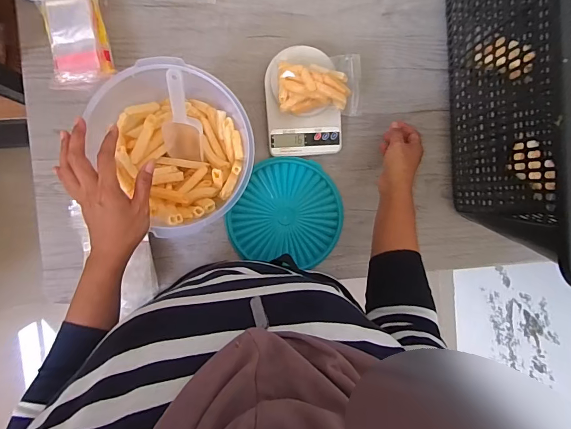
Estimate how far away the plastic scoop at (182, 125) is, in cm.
50.4
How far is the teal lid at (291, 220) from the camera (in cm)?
65.4
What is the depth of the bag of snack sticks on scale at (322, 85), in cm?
59.8
